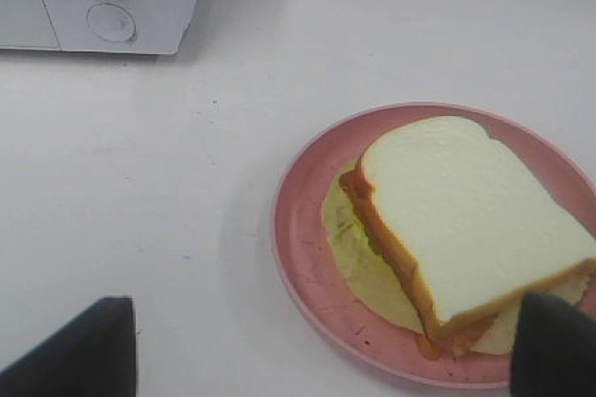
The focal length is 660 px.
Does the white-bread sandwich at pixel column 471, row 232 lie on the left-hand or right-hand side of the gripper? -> right
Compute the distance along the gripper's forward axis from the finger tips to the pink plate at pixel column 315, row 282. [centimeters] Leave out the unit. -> 24.5
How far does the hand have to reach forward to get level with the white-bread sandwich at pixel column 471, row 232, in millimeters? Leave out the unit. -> 228
